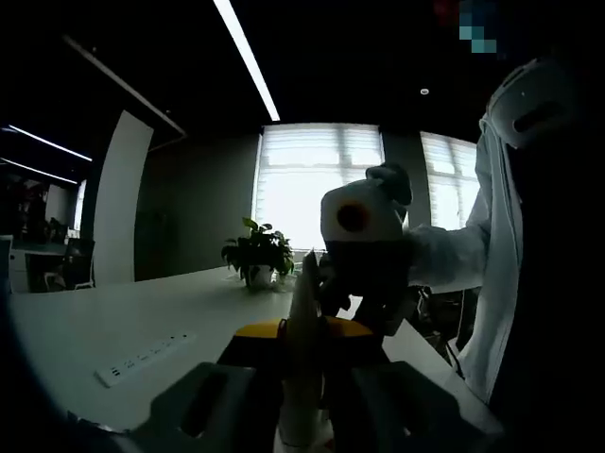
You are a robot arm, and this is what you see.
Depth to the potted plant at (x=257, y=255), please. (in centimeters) Close to 95 centimetres.
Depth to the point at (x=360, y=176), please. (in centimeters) Close to 256 centimetres.
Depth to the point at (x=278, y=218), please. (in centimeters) Close to 261 centimetres.
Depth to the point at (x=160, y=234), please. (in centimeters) Close to 258 centimetres.
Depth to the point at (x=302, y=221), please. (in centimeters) Close to 257 centimetres.
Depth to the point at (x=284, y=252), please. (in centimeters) Close to 103 centimetres.
